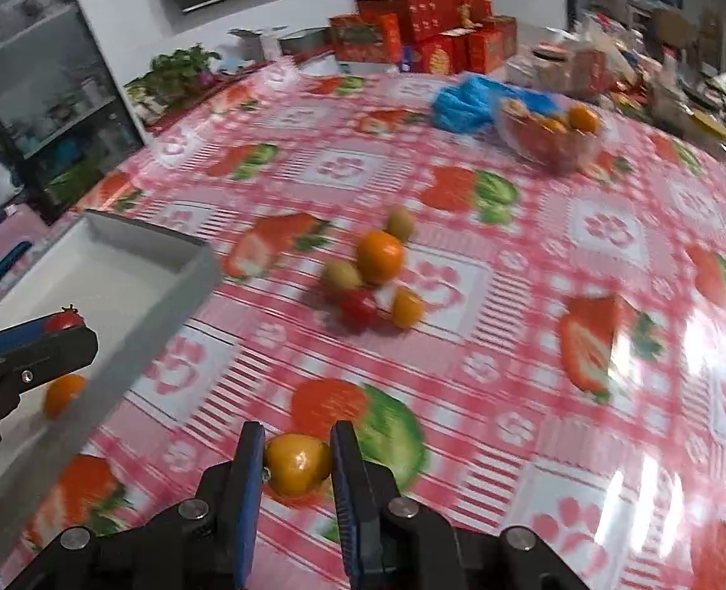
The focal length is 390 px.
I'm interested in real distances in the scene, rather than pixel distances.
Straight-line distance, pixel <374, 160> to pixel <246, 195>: 13 cm.
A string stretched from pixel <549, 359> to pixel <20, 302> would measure 46 cm.
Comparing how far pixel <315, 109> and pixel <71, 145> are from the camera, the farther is pixel <71, 145>.
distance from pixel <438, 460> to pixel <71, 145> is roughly 162 cm
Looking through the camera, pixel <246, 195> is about 37 cm away.
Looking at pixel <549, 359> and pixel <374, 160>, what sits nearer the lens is pixel <549, 359>.
